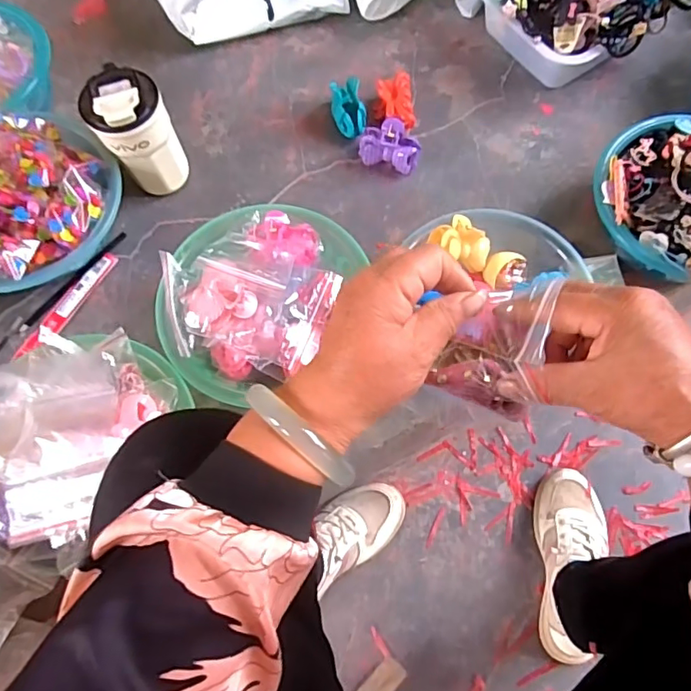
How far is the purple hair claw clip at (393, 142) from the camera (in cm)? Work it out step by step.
Edges: (357, 146), (420, 146)
Actual size ~ 8.4 cm
Size in pixels = 420 - 357 = 63 px
Focal length ~ 540 px
Distance from the camera = focal length * actual size / size in pixels = 540 * 8.4 / 63 = 72.0 cm
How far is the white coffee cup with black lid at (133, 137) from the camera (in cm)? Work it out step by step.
Edges: (93, 75), (186, 183)
Actual size ~ 17.4 cm
Size in pixels = sqrt((186 - 93)**2 + (183 - 75)**2) = 143 px
Distance from the camera = focal length * actual size / size in pixels = 540 * 17.4 / 143 = 65.7 cm
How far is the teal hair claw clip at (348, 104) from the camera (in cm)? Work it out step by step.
Edges: (335, 82), (351, 139)
Actual size ~ 8.1 cm
Size in pixels = sqrt((351 - 335)**2 + (139 - 82)**2) = 59 px
Distance from the camera = focal length * actual size / size in pixels = 540 * 8.1 / 59 = 74.1 cm
